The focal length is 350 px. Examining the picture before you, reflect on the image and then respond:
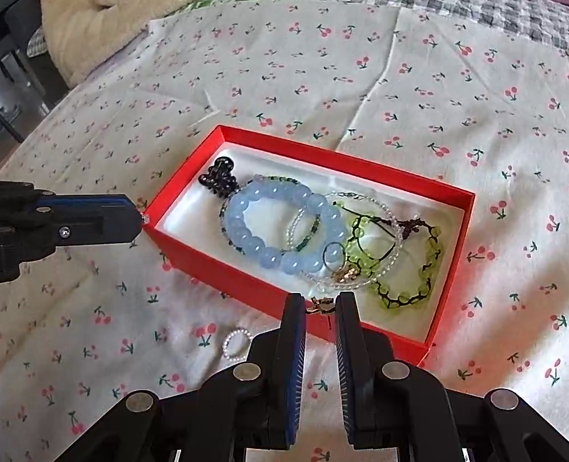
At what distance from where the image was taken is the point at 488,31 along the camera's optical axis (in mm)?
279

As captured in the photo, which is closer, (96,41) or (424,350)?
(424,350)

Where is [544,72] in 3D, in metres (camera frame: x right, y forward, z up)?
(0.255, 0.252, 0.157)

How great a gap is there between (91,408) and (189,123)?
10.51 inches

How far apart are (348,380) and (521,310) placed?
0.16m

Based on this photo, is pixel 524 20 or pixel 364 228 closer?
pixel 364 228

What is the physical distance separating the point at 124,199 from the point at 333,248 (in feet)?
0.37

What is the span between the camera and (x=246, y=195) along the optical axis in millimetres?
221

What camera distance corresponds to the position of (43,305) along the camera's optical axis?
0.830 ft

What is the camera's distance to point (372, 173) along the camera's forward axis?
0.660ft

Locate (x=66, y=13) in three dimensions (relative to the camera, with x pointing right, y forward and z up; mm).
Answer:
(-541, 603, 503)

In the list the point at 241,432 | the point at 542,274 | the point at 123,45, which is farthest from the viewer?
the point at 123,45

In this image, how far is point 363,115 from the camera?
28.3 cm

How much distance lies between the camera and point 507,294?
0.18 metres

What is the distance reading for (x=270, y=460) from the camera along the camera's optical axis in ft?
0.56

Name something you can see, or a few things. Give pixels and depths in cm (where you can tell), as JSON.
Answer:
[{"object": "blue bead bracelet", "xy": [286, 229]}, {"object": "green bracelet", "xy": [406, 269]}, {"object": "little pearl ring", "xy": [237, 344]}, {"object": "red box", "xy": [229, 269], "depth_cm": 17.7}]

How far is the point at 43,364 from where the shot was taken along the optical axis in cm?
21.9

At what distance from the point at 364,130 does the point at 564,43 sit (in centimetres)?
27.6
